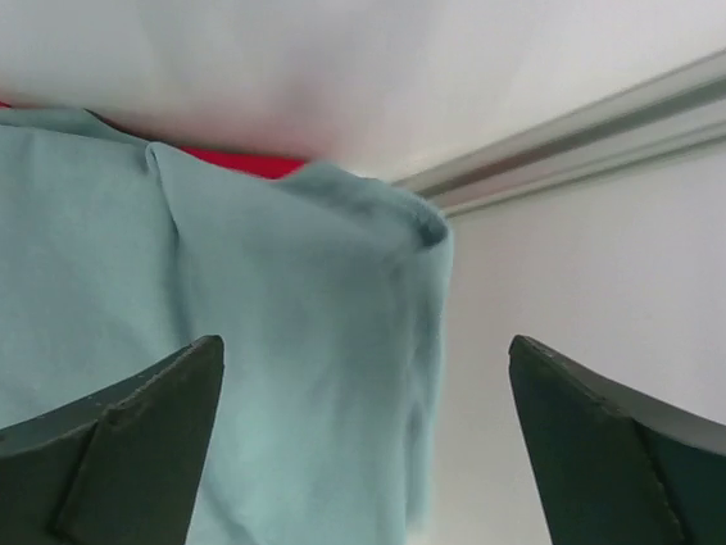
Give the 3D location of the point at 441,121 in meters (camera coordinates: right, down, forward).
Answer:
(0.040, -0.076, 0.253)

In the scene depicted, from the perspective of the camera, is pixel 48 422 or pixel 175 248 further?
pixel 175 248

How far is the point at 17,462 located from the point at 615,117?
0.249 meters

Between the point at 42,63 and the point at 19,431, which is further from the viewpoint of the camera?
the point at 42,63

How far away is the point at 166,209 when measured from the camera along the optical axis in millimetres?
243

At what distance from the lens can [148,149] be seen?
24.0 cm

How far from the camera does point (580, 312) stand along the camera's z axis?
25.3 cm

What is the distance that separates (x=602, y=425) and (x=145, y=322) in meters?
0.207

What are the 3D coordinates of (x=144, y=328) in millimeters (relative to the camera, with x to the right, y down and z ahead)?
(-103, 27, 237)

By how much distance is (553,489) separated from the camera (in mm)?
114

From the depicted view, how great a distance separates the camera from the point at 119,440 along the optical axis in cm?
8.9

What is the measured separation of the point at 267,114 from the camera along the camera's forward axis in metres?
0.246

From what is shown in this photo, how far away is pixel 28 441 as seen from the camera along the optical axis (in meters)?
0.074

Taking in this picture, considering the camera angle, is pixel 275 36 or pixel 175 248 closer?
pixel 275 36

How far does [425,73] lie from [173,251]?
5.63 inches

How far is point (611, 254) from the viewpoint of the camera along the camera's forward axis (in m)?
0.241

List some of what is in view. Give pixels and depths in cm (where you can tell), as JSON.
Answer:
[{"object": "red t-shirt", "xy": [244, 163]}, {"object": "grey-blue t-shirt", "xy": [122, 303], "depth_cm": 23.3}]

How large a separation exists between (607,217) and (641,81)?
0.209 feet
